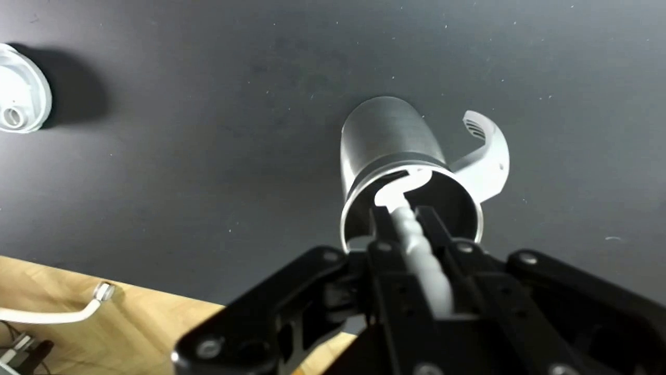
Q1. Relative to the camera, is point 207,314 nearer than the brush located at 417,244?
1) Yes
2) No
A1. 2) No

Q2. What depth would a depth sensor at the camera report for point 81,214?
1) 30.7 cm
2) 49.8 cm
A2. 2) 49.8 cm

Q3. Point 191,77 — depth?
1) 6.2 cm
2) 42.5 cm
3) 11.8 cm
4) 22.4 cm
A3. 2) 42.5 cm

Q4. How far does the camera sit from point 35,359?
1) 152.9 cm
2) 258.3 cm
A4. 1) 152.9 cm

